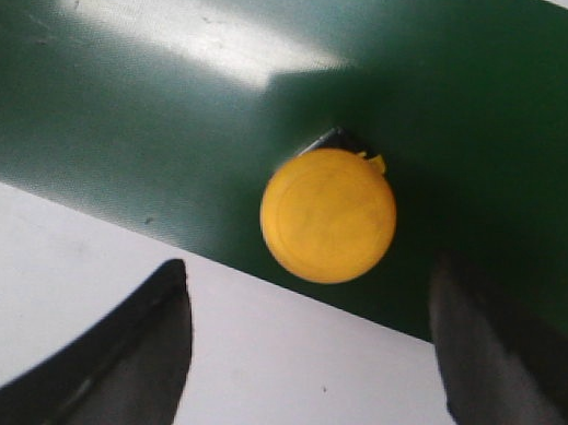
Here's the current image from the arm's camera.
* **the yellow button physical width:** 38 mm
